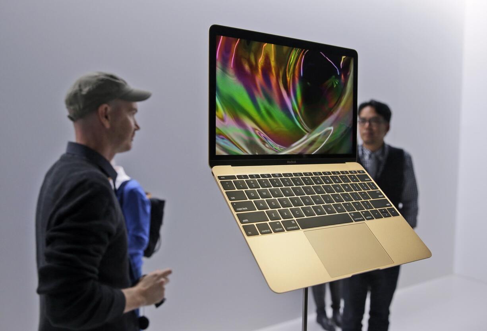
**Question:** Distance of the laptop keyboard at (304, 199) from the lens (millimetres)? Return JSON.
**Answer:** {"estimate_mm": 679}

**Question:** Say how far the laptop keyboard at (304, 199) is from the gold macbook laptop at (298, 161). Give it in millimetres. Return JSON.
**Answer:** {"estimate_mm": 101}

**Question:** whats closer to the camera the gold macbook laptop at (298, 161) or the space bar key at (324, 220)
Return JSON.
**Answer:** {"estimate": "space bar key"}

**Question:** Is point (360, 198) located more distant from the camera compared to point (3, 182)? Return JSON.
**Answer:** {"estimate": false}

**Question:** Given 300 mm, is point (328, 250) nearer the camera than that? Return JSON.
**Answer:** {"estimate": false}

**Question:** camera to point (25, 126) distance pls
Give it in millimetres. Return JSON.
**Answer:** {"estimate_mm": 1134}

